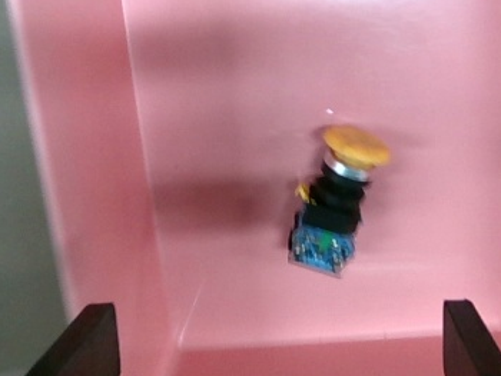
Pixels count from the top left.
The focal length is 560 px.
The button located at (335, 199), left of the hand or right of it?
right
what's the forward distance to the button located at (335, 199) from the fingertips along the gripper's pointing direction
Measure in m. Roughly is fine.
0.15
